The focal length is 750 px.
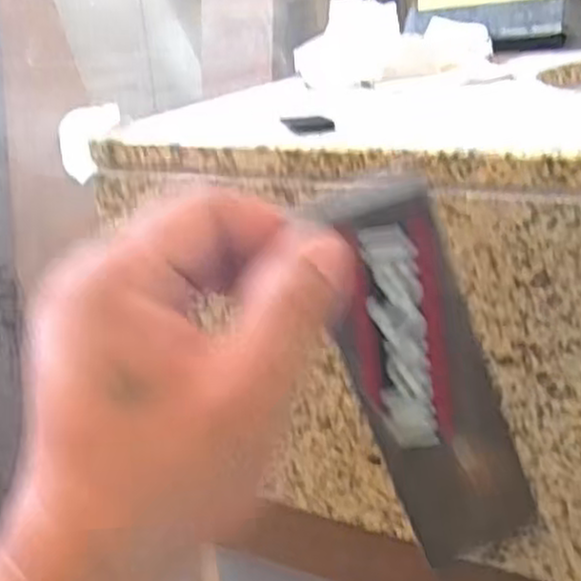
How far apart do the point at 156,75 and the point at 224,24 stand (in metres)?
0.306

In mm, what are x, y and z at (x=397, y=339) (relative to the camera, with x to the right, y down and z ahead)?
(33, 15, 232)

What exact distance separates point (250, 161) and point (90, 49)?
32.13 inches

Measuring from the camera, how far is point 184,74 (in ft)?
3.908

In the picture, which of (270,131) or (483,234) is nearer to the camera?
(483,234)

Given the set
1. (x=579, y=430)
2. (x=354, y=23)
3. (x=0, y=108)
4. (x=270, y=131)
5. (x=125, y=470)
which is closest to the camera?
(x=125, y=470)

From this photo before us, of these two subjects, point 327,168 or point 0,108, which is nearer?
point 327,168

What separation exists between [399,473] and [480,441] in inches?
1.11

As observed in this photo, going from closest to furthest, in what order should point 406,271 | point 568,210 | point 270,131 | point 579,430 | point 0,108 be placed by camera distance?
1. point 406,271
2. point 568,210
3. point 579,430
4. point 270,131
5. point 0,108

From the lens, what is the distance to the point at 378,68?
2.020 ft

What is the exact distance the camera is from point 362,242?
223 mm

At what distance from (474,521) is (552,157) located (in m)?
0.185

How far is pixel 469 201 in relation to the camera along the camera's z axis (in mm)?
383

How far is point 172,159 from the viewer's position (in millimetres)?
467

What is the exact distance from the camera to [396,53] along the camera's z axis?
24.68 inches

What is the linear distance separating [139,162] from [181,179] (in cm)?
3.2

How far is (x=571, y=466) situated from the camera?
1.342 feet

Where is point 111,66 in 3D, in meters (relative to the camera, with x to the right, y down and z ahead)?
(-0.279, -0.351, 1.169)

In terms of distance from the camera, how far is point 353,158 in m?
0.404

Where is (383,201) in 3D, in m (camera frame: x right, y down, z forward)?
(0.027, -0.026, 0.217)

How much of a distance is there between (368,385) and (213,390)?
66mm

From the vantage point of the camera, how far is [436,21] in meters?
0.782
